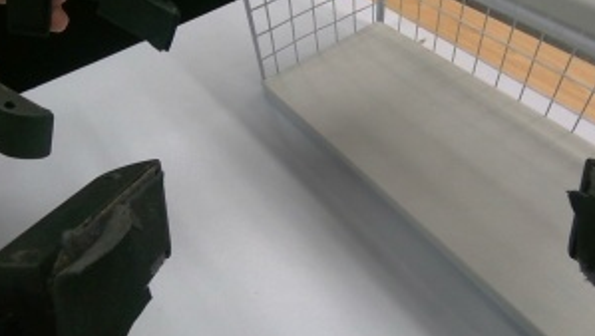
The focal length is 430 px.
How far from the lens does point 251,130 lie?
0.40 m

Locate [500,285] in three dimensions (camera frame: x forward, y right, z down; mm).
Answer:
(264, 128, 74)

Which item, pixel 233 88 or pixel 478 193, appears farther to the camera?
pixel 233 88

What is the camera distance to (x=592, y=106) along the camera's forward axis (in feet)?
1.23

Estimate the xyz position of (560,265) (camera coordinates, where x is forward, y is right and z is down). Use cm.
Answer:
(26.6, 16.8, 6.3)

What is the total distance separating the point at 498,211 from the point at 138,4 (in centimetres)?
26.0

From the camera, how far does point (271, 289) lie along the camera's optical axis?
30.1cm

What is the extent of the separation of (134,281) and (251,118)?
337 millimetres

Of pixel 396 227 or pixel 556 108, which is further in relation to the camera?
pixel 556 108

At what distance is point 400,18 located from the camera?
47.2 cm

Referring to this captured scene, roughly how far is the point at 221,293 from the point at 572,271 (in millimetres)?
229

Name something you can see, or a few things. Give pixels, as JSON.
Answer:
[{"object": "basket", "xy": [309, 2]}]

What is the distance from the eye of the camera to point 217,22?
0.52 m

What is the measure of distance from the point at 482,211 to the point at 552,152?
3.25 inches

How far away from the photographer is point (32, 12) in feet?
0.70

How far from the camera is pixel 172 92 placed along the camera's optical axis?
0.45 meters

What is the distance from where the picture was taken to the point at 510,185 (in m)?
0.31
